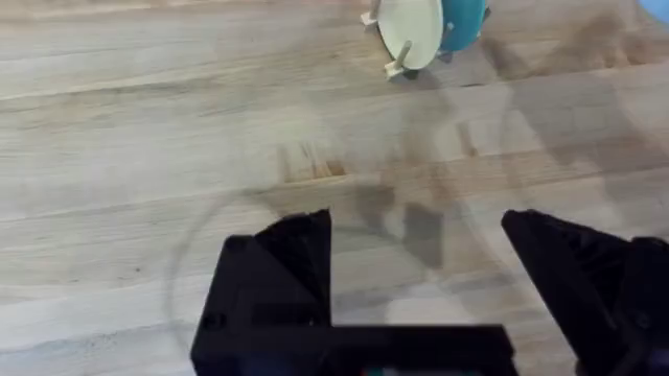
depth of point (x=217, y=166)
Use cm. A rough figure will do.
About 45 cm.

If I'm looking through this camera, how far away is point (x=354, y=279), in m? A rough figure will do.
About 0.45 m.

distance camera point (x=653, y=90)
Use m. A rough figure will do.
About 0.50 m.

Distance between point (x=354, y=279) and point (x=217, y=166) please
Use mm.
About 209 mm.

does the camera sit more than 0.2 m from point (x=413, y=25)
Yes.

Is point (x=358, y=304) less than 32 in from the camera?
Yes.

